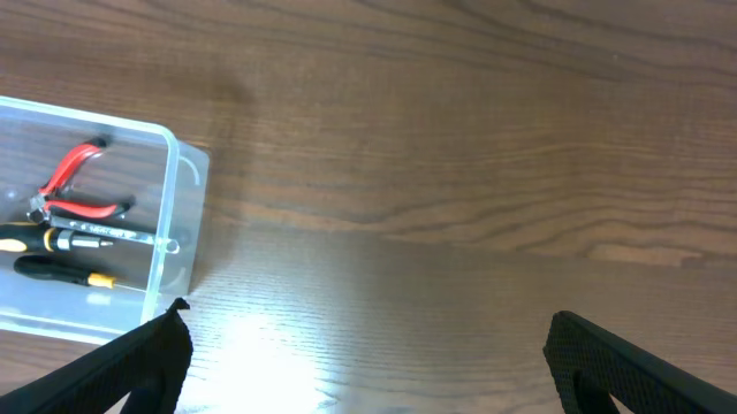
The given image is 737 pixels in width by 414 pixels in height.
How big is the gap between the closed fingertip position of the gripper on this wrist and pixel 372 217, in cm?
30.4

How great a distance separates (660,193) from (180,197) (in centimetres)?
48.6

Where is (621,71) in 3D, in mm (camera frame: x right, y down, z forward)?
(273, -142, 394)

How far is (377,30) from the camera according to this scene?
395mm

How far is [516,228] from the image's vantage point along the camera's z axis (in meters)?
0.396

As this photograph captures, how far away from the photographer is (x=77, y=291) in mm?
400

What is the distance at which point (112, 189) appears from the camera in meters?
0.399

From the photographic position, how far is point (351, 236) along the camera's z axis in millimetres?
398

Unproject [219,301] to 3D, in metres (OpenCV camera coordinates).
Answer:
(-0.157, 0.104, 0.400)

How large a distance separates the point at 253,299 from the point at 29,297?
0.800 feet

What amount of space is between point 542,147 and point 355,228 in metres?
0.217

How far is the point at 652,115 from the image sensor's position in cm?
39.4

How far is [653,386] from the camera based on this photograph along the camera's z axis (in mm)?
64

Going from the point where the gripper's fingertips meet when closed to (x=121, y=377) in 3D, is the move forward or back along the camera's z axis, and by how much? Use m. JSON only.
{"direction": "back", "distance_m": 0.025}

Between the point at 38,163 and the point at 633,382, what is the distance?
0.526 m

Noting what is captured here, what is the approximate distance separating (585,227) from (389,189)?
213 mm

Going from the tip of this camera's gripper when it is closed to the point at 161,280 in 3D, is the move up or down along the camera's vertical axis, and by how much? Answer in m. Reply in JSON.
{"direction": "down", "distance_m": 0.028}

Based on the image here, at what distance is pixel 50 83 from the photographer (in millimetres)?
399

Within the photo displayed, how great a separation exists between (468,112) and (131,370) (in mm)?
382

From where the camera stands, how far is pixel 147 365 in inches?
3.06

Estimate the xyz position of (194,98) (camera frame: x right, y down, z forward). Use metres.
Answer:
(-0.183, -0.115, 0.398)

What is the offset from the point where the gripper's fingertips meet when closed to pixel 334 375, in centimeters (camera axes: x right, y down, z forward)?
(-3.3, 14.8, 30.5)
